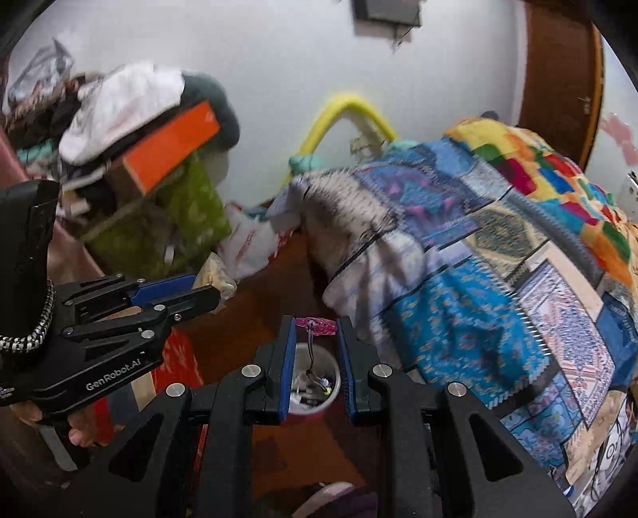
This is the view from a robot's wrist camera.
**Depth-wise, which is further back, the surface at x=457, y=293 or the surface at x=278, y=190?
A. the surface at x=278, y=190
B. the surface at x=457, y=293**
A

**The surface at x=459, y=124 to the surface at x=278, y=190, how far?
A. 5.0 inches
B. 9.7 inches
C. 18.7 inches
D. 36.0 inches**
D

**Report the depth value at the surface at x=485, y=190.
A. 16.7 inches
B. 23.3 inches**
B

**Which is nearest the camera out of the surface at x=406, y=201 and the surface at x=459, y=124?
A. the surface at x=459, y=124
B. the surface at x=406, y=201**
B

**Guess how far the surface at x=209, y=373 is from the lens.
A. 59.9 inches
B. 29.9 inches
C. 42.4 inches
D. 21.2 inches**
B

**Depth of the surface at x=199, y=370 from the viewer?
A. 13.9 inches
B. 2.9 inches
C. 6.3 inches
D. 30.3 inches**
D

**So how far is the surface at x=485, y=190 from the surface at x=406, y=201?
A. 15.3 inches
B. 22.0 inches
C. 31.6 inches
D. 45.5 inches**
A

